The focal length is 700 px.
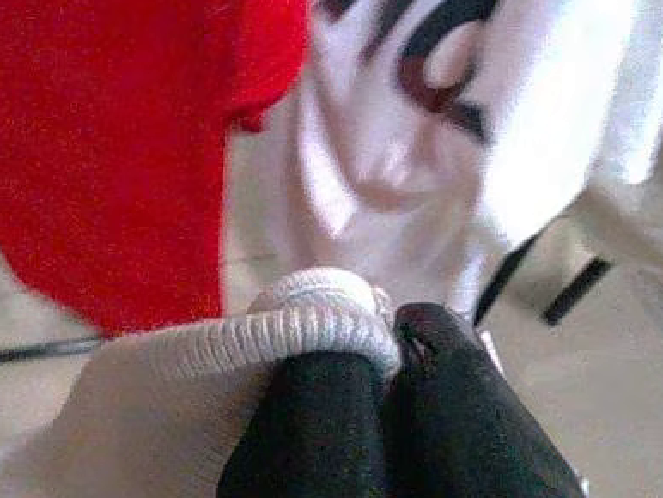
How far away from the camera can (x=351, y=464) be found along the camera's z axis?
2.48 inches

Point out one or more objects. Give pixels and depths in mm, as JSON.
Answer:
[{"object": "white garment", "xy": [194, 387], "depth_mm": 79}]

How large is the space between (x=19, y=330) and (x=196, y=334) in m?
0.863

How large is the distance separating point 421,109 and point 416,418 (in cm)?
47.0

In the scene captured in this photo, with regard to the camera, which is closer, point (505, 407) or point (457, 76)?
point (505, 407)

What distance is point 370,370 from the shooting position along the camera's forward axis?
0.244 feet

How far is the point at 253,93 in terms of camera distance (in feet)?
1.172

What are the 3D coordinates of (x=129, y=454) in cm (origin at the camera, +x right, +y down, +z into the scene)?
(-2.8, 2.9, 9.6)

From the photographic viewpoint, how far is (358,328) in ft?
0.245

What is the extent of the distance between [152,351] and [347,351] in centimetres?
2.4

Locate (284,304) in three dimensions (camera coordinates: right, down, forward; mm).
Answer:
(-5, 6, 81)

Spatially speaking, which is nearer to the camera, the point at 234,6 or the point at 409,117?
the point at 234,6

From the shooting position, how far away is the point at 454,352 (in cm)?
7.4

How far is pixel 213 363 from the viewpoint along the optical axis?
7.7 cm

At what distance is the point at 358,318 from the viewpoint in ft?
0.249

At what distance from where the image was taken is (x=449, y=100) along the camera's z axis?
49.5cm

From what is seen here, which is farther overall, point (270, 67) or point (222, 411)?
point (270, 67)
